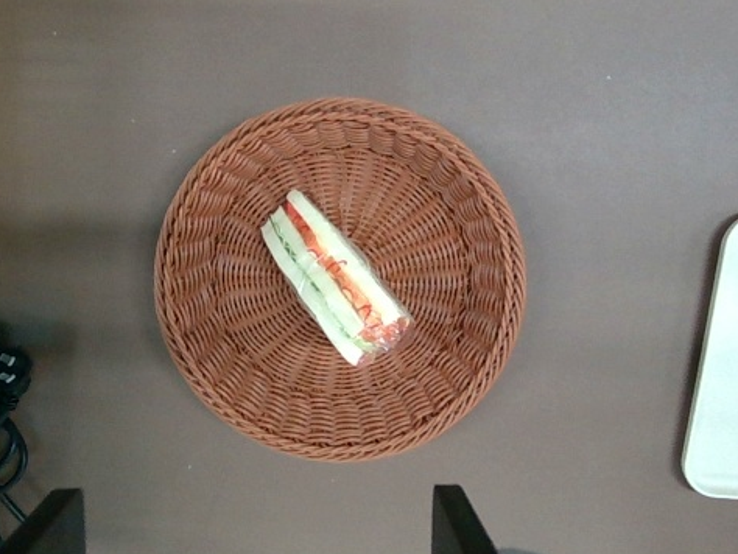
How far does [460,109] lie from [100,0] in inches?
12.27

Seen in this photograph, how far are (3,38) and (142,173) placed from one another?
0.158 metres

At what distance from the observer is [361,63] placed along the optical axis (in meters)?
0.496

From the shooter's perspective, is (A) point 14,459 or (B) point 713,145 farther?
(A) point 14,459

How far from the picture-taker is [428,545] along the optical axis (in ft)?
1.913

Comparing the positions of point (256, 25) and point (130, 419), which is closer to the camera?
point (256, 25)

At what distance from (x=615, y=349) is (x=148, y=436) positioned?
432 millimetres

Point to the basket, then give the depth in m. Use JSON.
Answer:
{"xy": [217, 371], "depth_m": 0.503}

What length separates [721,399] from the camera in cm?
55.9

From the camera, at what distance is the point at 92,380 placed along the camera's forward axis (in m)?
0.541

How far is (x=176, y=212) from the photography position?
0.459m

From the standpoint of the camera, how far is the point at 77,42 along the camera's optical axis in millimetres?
485

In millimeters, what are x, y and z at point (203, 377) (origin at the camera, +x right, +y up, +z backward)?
(-136, -82, -492)

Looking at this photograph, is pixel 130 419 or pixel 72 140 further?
pixel 130 419

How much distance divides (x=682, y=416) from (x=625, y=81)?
0.305 m

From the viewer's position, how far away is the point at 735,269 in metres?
0.536

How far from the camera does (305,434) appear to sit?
51.1 centimetres

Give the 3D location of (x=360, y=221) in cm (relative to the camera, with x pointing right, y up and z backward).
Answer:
(-0.8, 4.6, -50.2)
